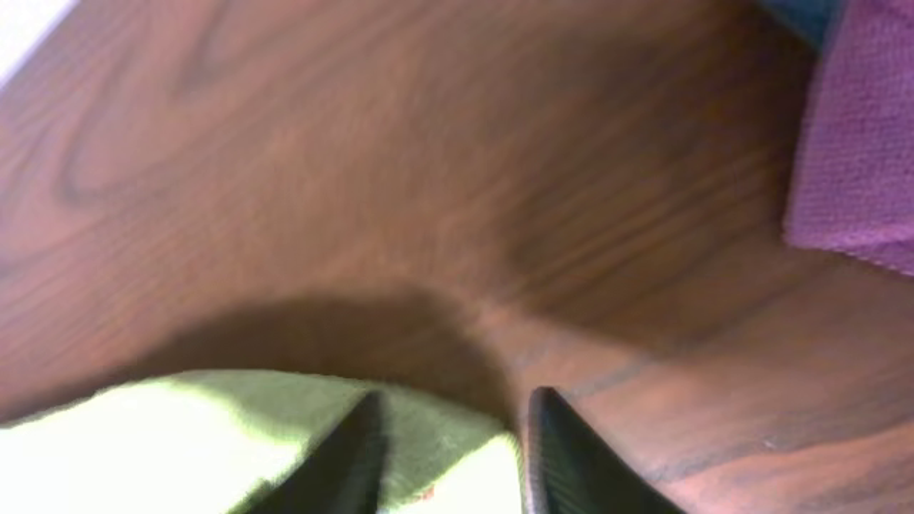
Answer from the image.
the cloth at (179, 443) side-to-side offset from the fingertips - 11.5cm left
fingers to the cloth at (179, 443) forward along the gripper's pointing direction - 7.0cm
